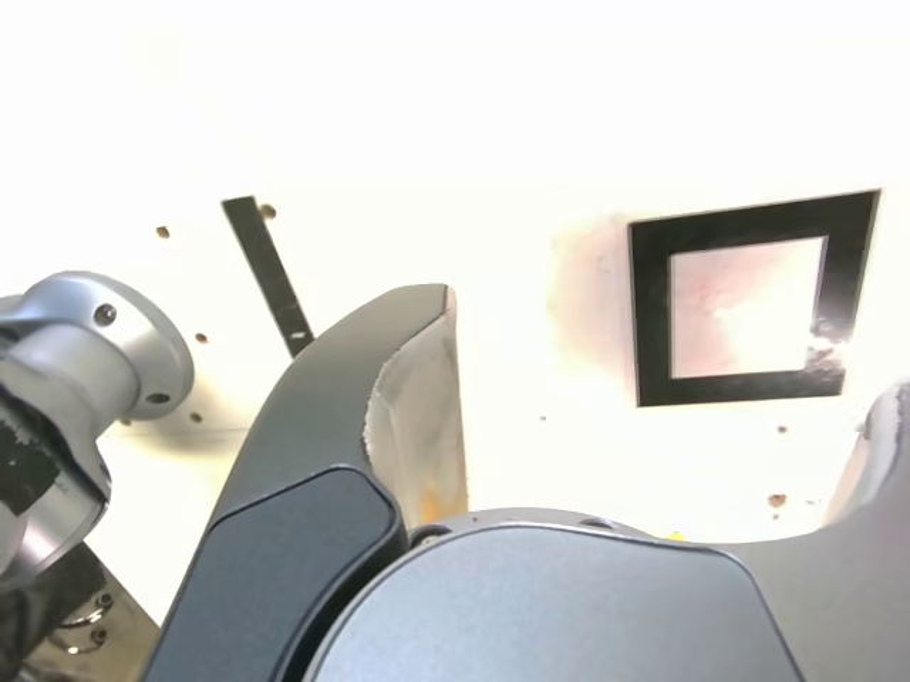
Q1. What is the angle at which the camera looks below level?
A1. 55 deg.

